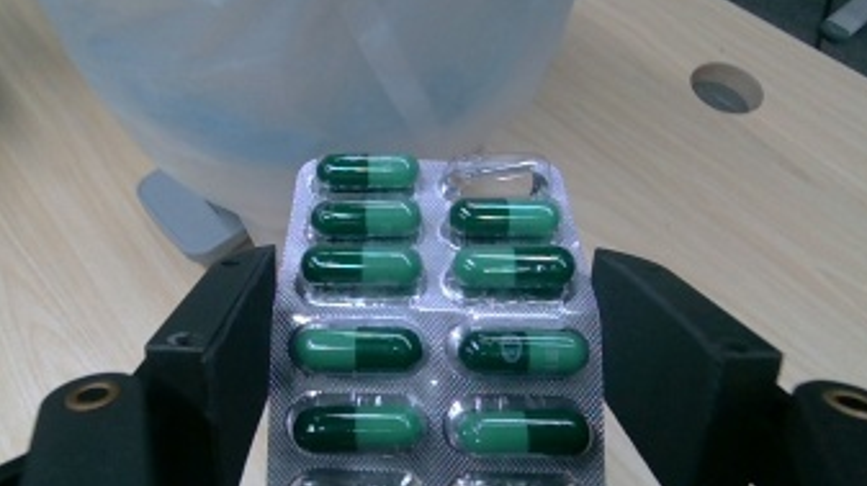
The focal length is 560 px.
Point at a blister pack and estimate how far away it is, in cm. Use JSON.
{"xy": [436, 451], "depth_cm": 8.0}
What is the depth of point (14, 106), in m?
0.384
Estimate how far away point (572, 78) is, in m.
0.394
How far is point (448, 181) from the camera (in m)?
0.101
